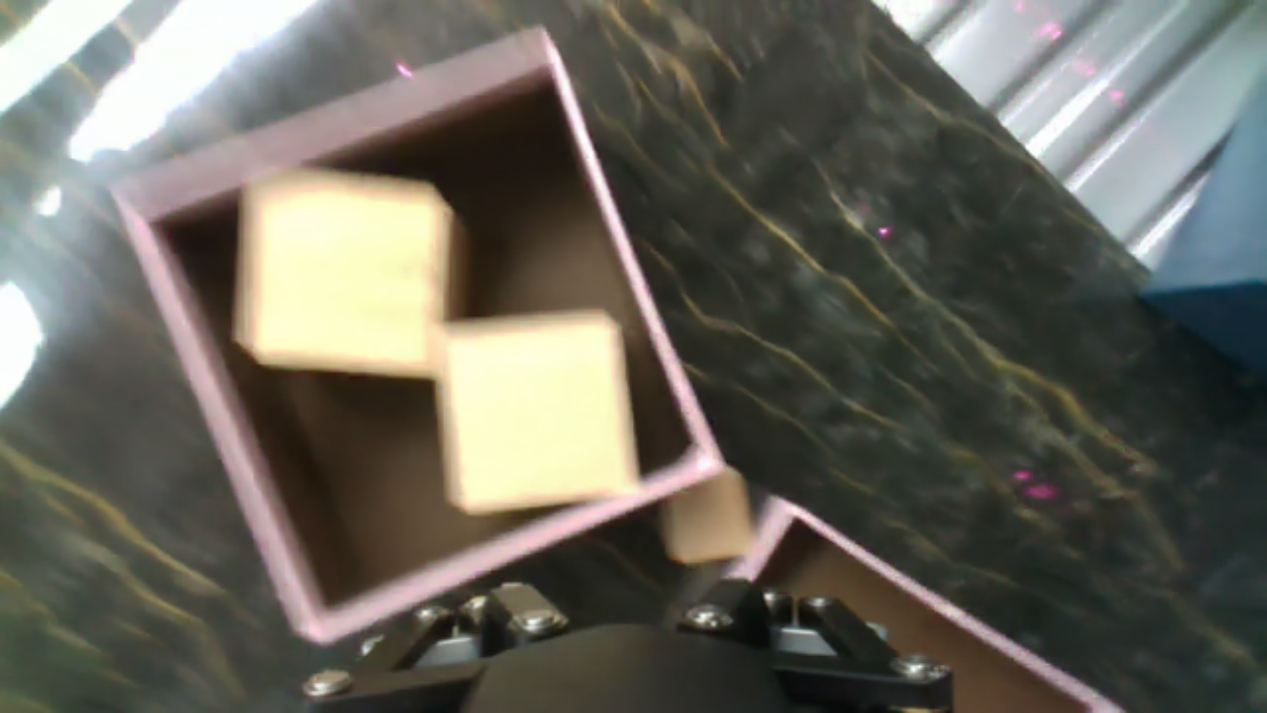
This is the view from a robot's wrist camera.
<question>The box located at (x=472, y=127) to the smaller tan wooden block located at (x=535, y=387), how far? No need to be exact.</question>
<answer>10 centimetres</answer>
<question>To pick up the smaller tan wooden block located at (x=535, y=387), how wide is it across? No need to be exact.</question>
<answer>6 centimetres</answer>
